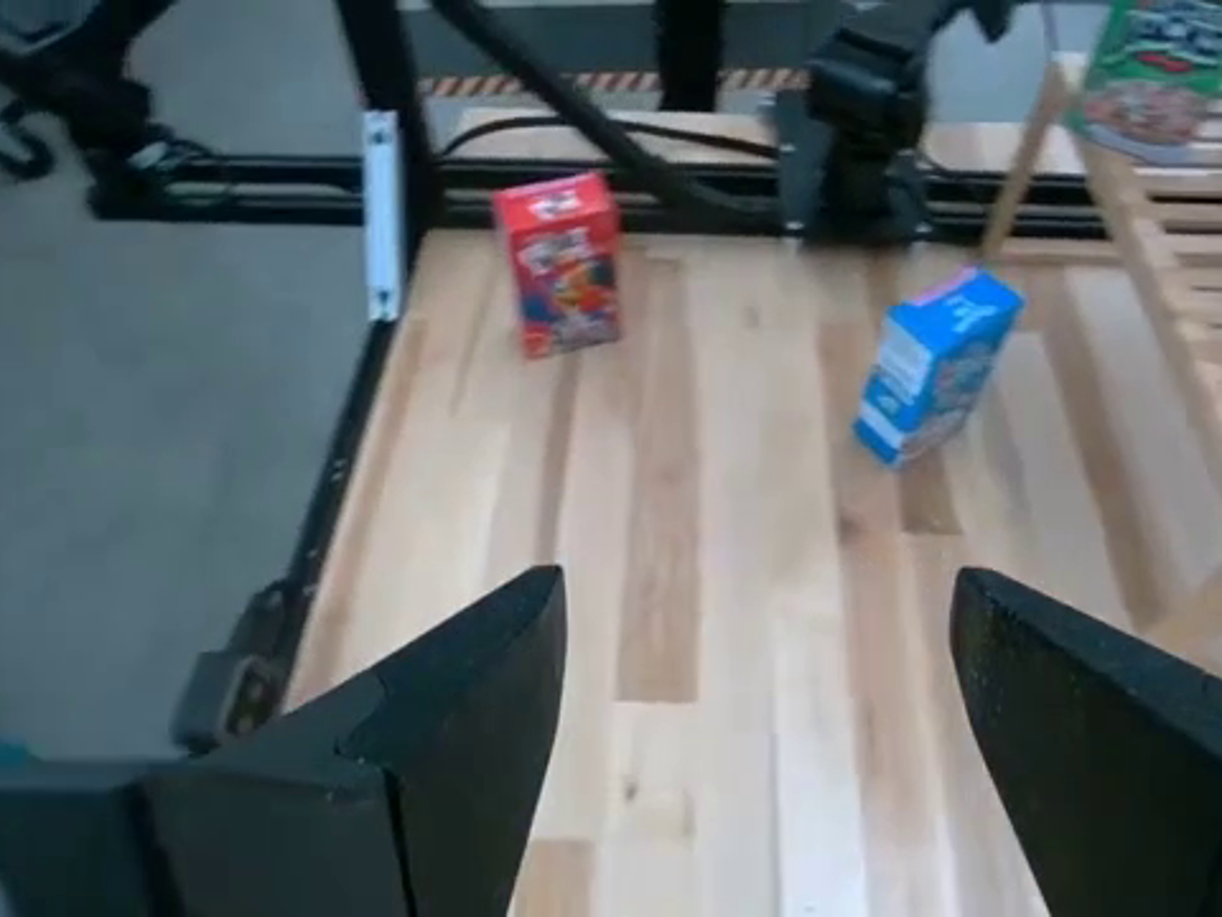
Q1. i need the depth for the red cereal box at <556, 215>
A1. roughly 53.4 centimetres

Q2. The red cereal box at <556, 215> — how wide is it in reality?
A2. roughly 7.0 centimetres

